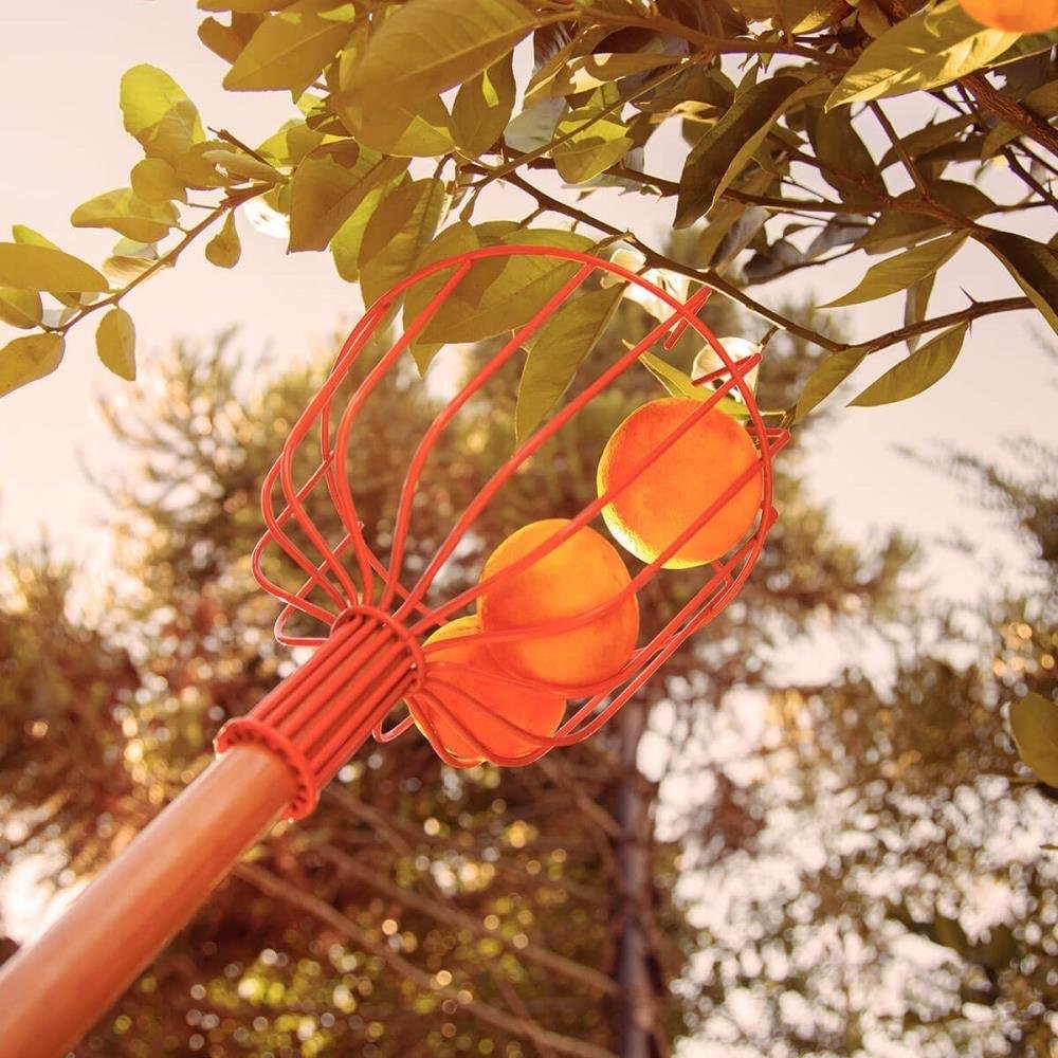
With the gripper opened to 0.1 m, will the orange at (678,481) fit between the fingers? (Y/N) Y
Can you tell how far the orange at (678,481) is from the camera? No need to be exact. 0.71 m
